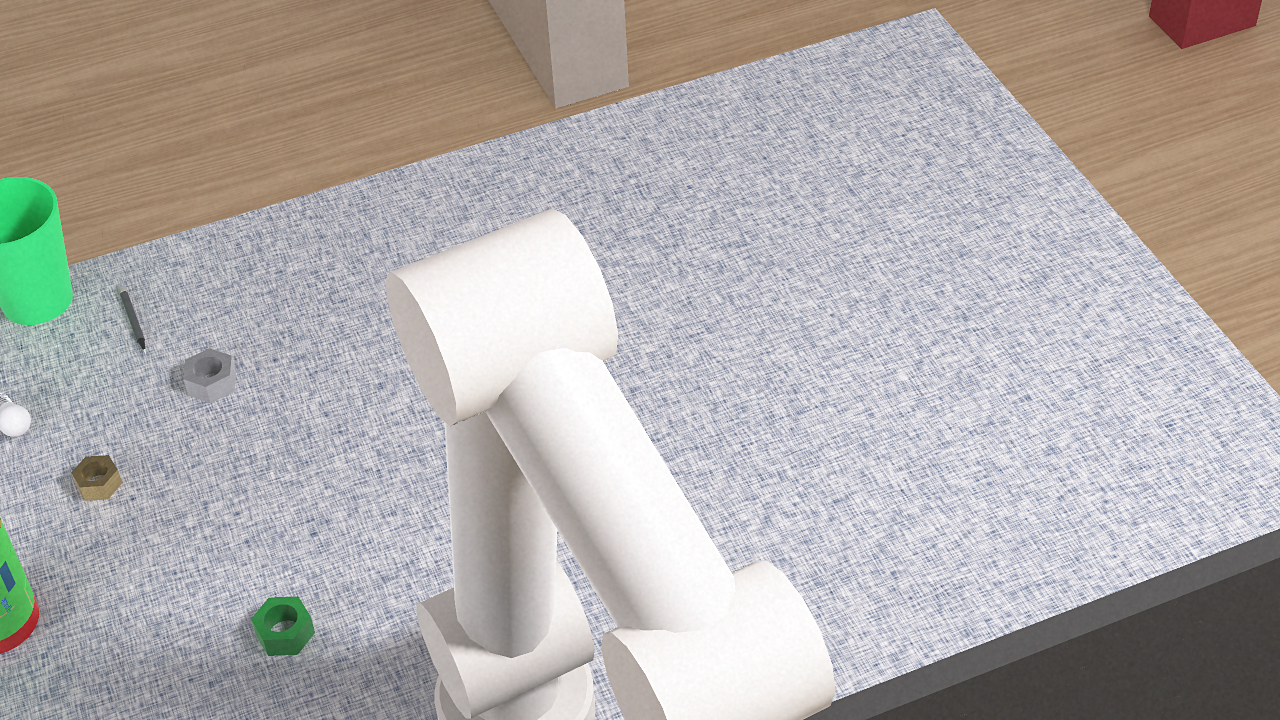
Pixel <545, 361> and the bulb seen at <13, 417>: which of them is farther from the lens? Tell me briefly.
That would be the bulb seen at <13, 417>.
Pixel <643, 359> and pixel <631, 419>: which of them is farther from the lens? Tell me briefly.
That would be pixel <643, 359>.
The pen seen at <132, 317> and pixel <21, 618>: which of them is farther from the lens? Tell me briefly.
That would be the pen seen at <132, 317>.
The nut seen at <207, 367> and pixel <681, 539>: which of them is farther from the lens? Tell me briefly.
That would be the nut seen at <207, 367>.
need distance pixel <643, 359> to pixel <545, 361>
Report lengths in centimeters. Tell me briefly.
Around 65cm, point to point.
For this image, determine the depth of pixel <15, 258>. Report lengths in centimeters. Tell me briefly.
163cm or so.
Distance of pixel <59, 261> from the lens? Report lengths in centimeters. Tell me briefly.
Close to 167cm.
